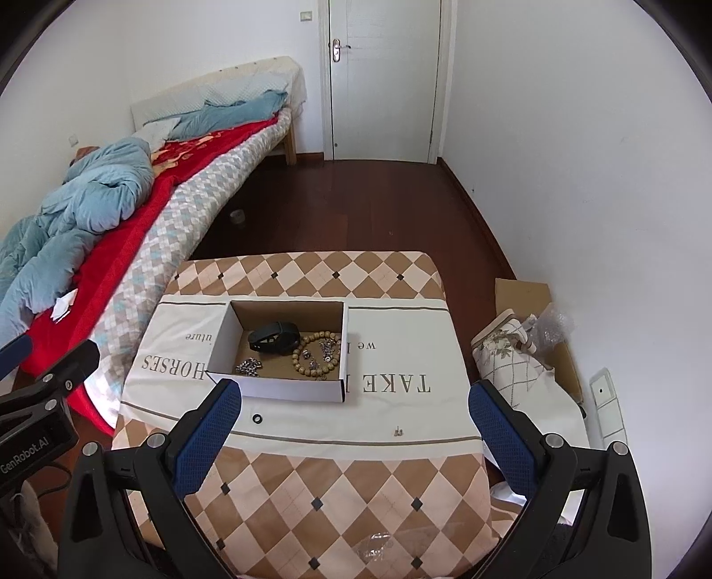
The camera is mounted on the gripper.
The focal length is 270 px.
closer to camera (the point at (233, 378) vs the point at (513, 243)): the point at (233, 378)
the point at (273, 324) observed depth: 37.9 centimeters
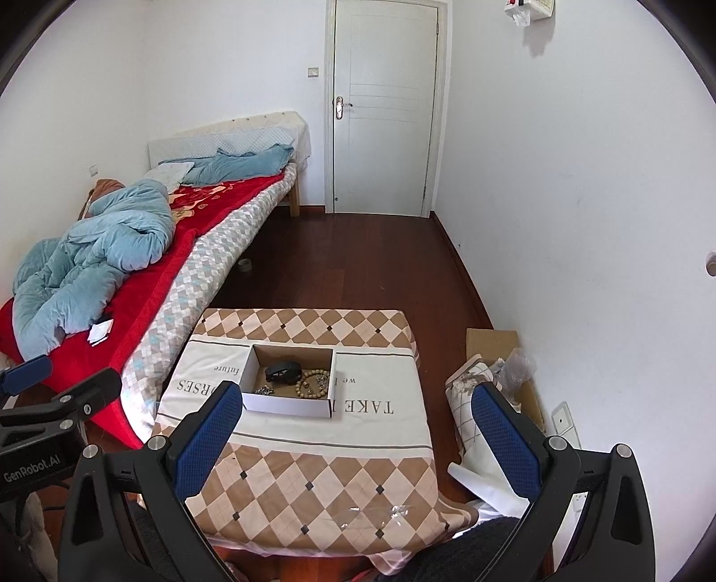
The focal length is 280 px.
closer to camera (the point at (215, 224) vs the point at (230, 375)): the point at (230, 375)
the point at (223, 216) observed depth: 115.9 centimeters
